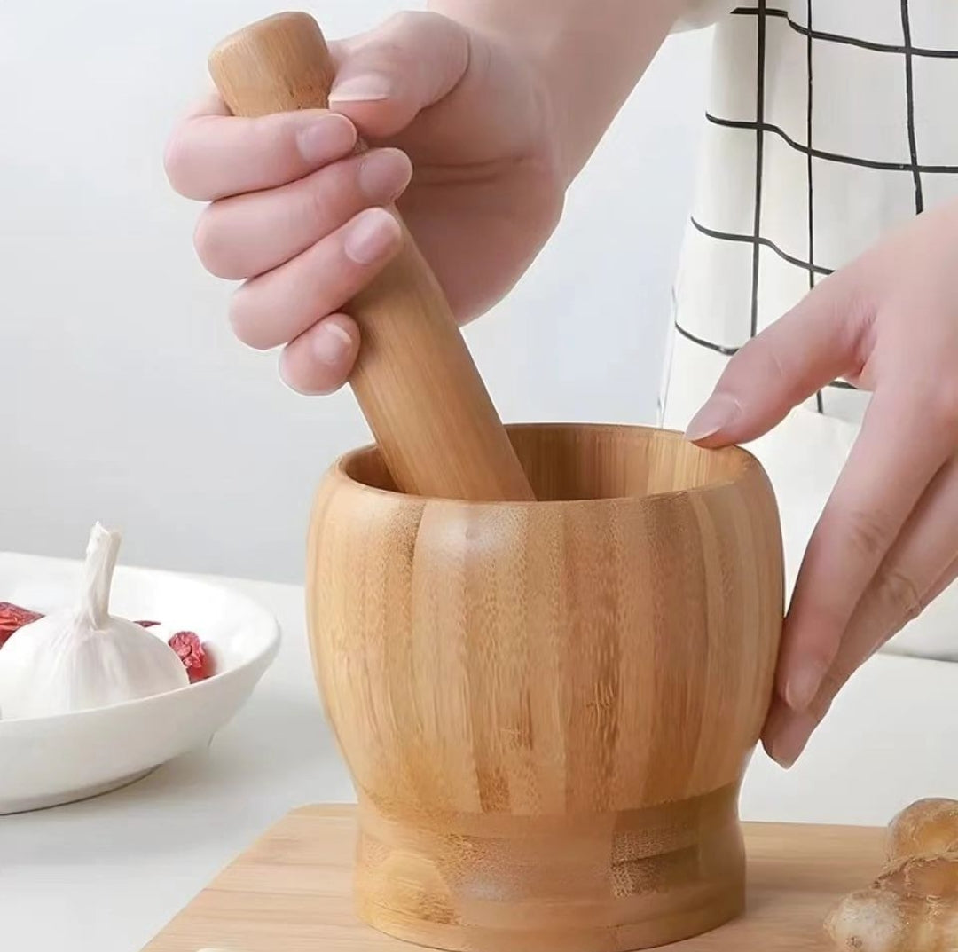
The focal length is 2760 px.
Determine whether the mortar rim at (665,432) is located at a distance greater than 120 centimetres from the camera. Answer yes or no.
No.

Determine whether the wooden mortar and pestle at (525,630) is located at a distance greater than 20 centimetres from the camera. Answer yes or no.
Yes.

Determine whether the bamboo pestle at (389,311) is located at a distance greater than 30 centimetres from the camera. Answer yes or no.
Yes.

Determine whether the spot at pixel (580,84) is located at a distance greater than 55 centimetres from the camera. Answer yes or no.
Yes.

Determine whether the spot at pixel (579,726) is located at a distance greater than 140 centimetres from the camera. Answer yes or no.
No.

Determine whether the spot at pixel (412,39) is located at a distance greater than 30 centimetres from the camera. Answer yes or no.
Yes.

